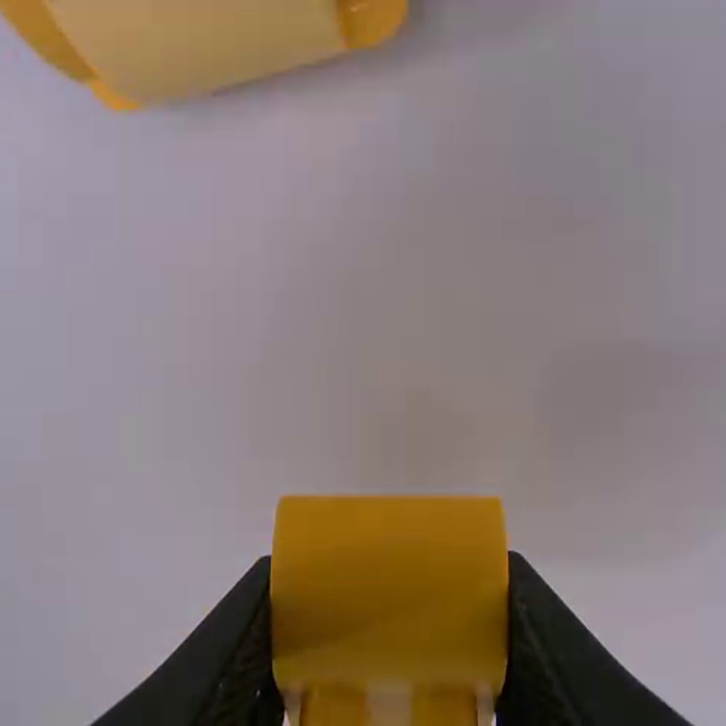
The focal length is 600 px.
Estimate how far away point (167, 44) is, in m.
0.075
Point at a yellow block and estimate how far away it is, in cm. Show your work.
Pixel: (389, 586)
Endpoints: (273, 611), (505, 611)
Size in the image = 505 − 273 = 232 px
Physical size ≈ 3.1 cm
Depth = focal length × physical size / size in the image = 600 × 3.1 / 232 = 8.0 cm
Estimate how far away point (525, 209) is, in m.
0.114
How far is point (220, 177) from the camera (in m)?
0.115
